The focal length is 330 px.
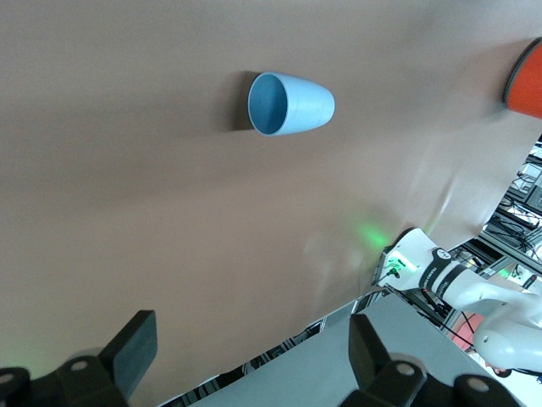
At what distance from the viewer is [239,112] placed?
0.443 m

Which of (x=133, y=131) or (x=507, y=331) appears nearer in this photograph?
(x=133, y=131)

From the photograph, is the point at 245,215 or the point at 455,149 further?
the point at 455,149

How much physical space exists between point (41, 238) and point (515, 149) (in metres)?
1.396

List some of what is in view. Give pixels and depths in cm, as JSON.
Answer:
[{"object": "orange can", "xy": [525, 80], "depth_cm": 81.5}, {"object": "cup", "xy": [290, 103], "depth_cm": 38.8}]

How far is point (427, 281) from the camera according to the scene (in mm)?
916

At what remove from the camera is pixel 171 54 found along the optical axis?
35.6 centimetres

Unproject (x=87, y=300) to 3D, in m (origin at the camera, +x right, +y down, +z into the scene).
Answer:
(-0.262, 0.131, 0.458)

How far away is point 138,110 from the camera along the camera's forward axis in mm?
366

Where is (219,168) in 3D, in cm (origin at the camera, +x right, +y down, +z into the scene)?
(-7.7, -5.6, 47.2)

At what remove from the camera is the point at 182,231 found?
49.3 cm

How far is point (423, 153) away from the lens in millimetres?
796

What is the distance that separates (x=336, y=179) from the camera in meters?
0.645

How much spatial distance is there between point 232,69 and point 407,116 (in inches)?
16.71

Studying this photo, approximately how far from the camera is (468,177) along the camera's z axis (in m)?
1.041

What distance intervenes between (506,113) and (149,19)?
101.9 centimetres

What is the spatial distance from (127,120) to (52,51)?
91 millimetres

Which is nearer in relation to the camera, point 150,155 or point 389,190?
point 150,155
